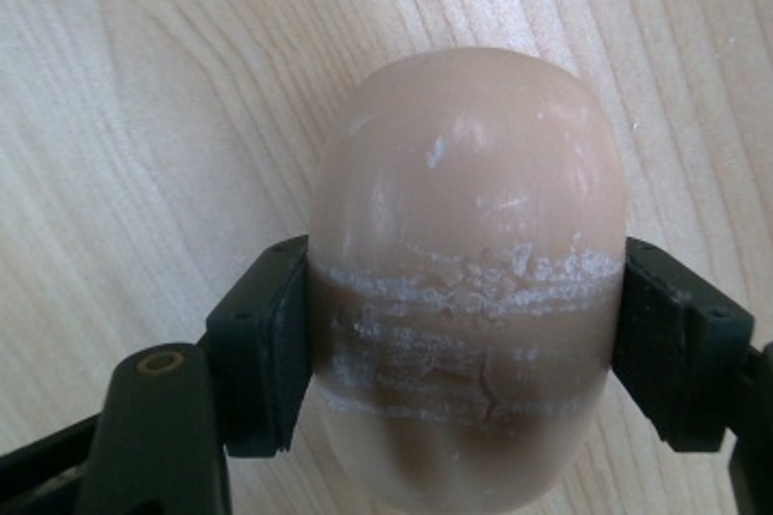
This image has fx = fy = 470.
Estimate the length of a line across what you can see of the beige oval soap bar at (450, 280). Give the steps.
Real size ≈ 5.5 cm
Edges: (309, 280), (619, 280)
Size in pixels = 619 - 309 = 310 px
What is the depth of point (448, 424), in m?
0.081
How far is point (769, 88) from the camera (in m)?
0.097
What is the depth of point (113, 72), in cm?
9.7
